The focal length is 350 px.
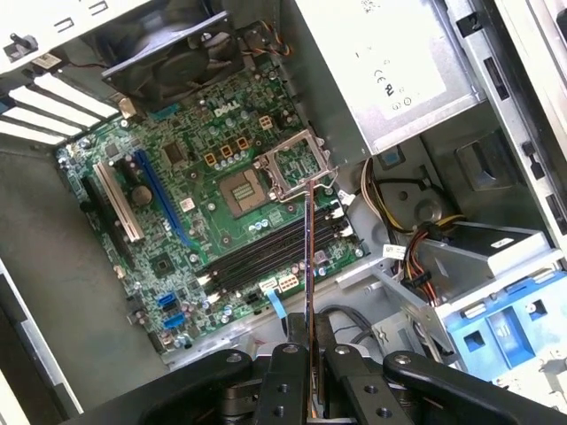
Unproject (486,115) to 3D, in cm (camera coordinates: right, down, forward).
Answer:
(13.8, -6.9, 23.6)

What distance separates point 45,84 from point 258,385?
26.9 cm

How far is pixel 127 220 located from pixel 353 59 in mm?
263

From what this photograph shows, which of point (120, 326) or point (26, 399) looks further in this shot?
point (120, 326)

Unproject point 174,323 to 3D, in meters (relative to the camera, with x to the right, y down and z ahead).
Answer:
(-0.114, 0.112, 0.365)

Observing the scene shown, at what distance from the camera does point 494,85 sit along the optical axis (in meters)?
0.210

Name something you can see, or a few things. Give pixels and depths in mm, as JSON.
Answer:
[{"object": "green motherboard", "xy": [205, 204], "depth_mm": 363}]

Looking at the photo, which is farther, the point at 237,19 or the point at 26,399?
the point at 237,19

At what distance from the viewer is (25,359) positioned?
8.32 inches

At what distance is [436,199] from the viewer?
37.5 centimetres

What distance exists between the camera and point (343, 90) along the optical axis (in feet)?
0.718

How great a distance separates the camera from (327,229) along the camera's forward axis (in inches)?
14.16

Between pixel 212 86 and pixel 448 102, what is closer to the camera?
pixel 448 102

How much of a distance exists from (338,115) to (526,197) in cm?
13.5

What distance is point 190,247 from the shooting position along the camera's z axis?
0.365 metres

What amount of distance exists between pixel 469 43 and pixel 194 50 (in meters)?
0.178

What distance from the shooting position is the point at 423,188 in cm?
37.3

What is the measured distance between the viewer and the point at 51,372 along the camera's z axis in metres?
0.216
